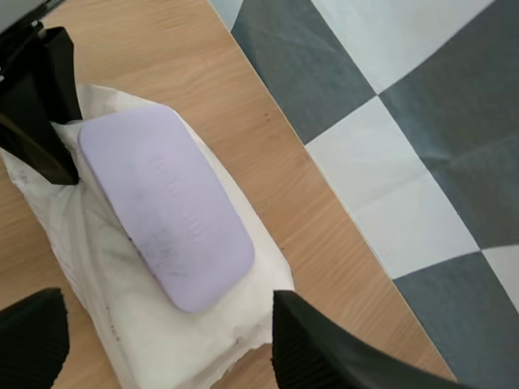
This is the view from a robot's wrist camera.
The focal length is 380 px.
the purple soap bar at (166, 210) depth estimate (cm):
20.2
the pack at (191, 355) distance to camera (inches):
7.6
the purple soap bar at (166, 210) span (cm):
11.7
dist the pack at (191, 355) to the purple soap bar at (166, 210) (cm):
7.7
